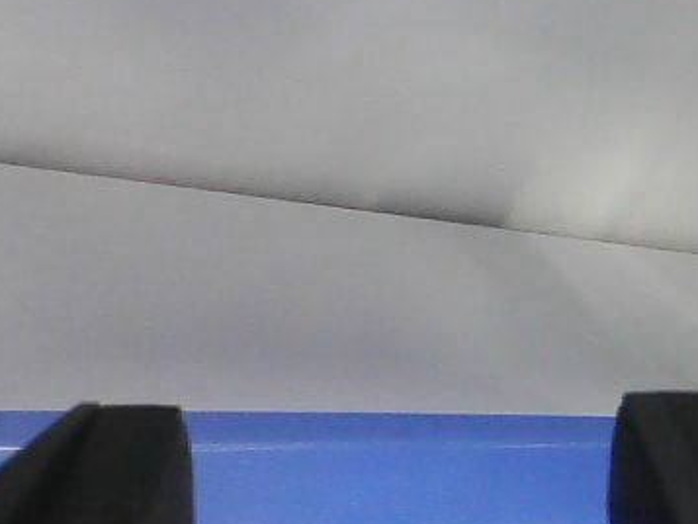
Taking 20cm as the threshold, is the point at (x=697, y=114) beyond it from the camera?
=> Yes
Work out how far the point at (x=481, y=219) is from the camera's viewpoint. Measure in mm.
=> ~523mm
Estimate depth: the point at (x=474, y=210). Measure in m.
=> ~0.52m
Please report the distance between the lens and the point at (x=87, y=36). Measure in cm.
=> ~40cm
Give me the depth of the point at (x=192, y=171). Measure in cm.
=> ~45cm
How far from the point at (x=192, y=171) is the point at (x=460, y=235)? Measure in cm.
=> ~14cm
